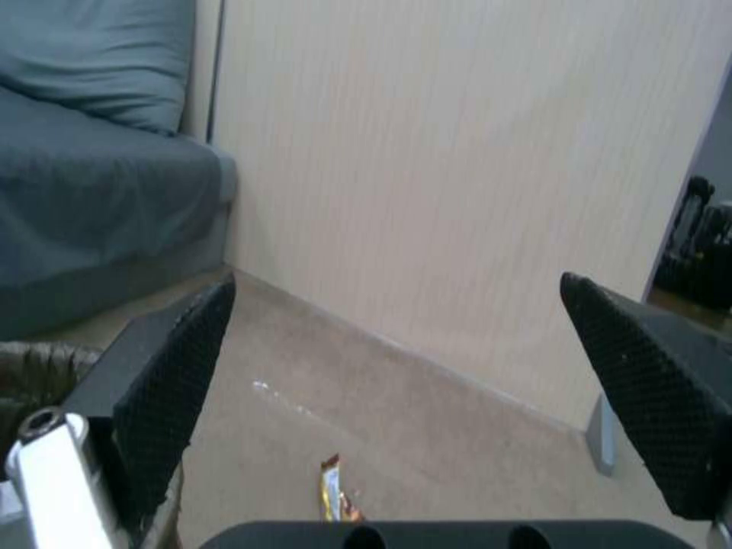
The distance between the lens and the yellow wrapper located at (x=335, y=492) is 0.62 m.
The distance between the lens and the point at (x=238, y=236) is 1.26 m.
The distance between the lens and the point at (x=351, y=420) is 0.82 m.
